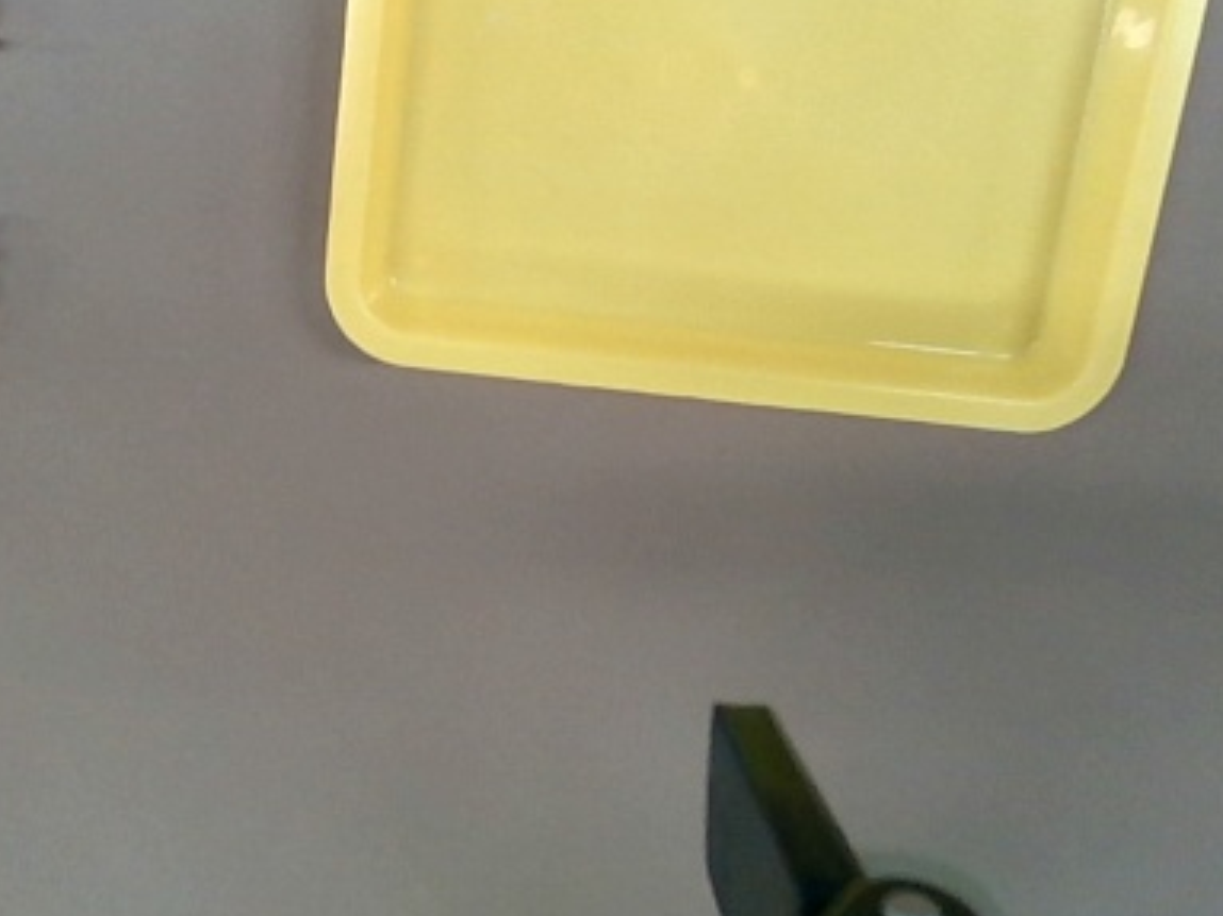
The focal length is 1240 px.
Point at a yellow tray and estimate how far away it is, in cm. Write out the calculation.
Location: (771, 52)
Opposite edges: (348, 19), (1180, 108)
Apparent span = √((1180 − 348)² + (108 − 19)²) = 837 px
Physical span ≈ 33.2 cm
Distance from the camera = focal length × physical span / apparent span = 1240 × 33.2 / 837 = 49.2 cm
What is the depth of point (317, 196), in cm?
53.4
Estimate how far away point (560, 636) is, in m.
0.57
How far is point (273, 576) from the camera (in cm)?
57.3
